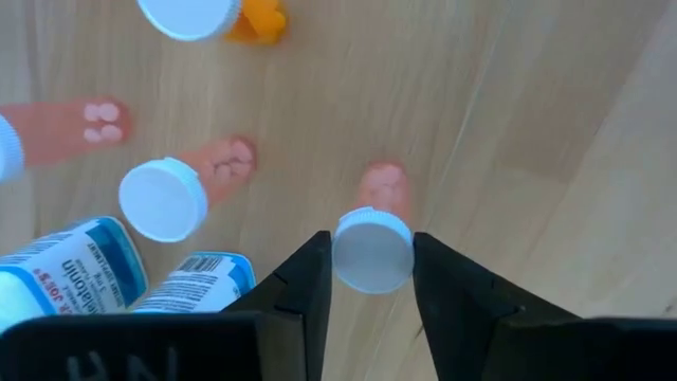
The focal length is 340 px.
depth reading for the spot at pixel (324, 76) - 15.0 cm
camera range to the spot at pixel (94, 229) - 17.0 cm
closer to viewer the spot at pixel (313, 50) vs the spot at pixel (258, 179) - The spot at pixel (313, 50)
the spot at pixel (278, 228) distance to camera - 17.7 cm
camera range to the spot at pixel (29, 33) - 15.7 cm
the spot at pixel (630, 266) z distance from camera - 21.0 cm
